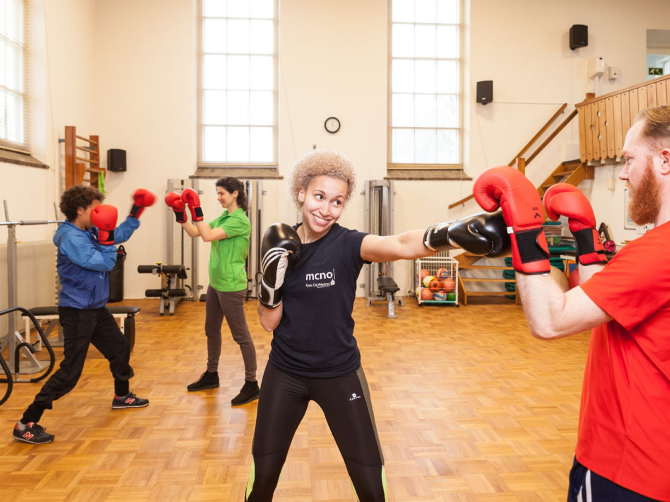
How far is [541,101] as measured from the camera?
7812mm

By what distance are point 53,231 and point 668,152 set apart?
6503mm

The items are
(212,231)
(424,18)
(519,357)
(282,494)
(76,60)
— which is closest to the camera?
(282,494)

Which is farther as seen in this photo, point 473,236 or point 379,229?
point 379,229

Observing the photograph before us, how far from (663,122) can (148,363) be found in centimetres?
404

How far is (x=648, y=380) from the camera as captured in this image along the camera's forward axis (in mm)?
1038

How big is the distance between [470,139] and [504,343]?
3914 mm

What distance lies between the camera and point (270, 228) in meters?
1.62

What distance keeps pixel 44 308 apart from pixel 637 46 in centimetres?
882

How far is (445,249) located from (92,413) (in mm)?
2674

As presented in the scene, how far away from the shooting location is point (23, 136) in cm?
577

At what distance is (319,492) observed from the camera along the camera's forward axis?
222cm

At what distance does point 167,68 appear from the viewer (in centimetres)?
744

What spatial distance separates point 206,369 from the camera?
3863 millimetres

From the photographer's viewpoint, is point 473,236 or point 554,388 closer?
point 473,236

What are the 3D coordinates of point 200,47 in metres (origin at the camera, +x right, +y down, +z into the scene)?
(-2.03, -3.07, 7.67)

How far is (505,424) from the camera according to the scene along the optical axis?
9.75 feet

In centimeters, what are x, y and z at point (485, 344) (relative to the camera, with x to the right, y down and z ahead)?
(146, 91, 495)

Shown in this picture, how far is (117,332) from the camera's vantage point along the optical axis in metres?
3.04

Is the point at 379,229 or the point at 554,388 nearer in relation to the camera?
the point at 554,388

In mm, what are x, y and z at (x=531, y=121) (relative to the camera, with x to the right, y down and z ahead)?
(3031, -1999, 7836)

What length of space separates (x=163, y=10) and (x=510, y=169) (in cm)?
759

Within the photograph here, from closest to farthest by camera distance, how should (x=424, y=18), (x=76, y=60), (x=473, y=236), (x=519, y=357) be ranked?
(x=473, y=236)
(x=519, y=357)
(x=76, y=60)
(x=424, y=18)
